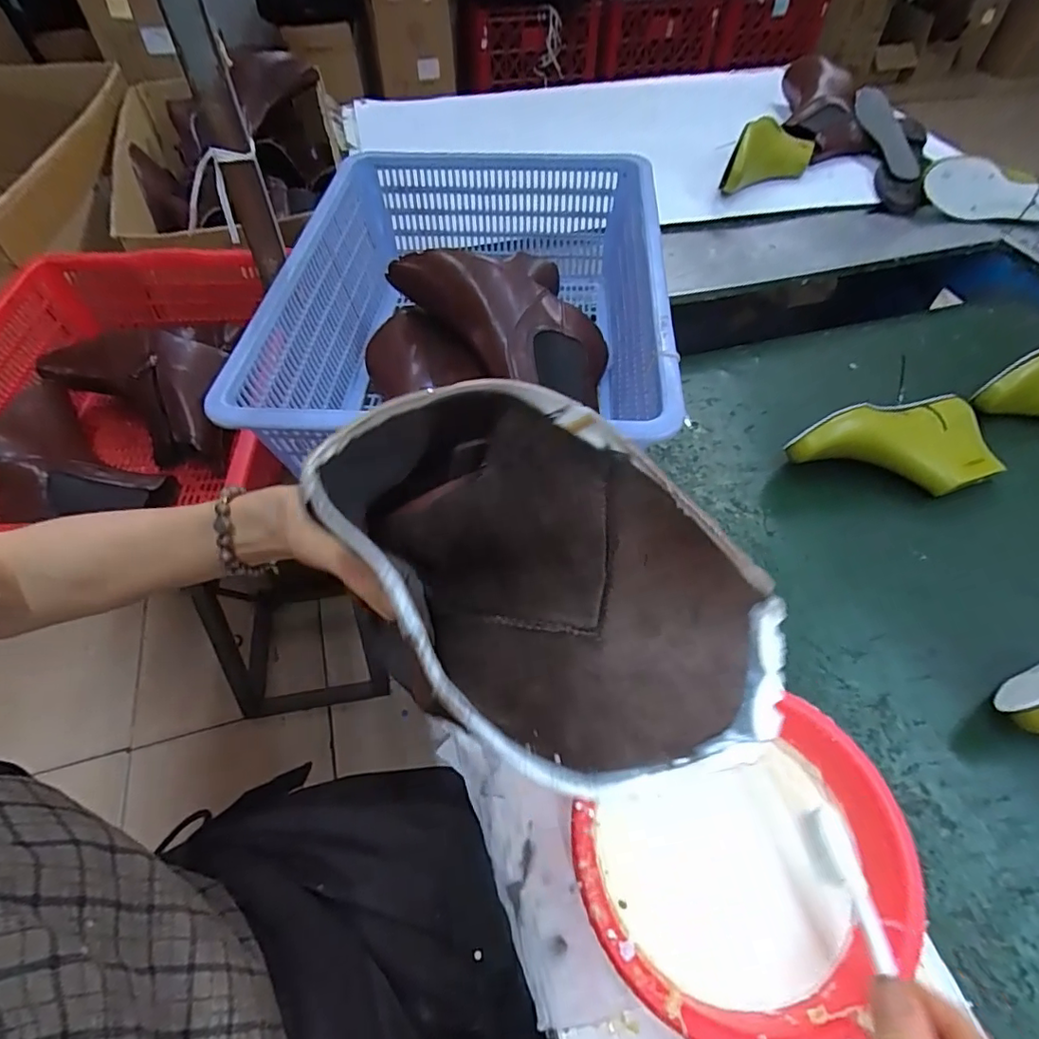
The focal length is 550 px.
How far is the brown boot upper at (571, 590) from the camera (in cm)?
23.7
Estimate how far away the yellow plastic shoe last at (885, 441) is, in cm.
60.6
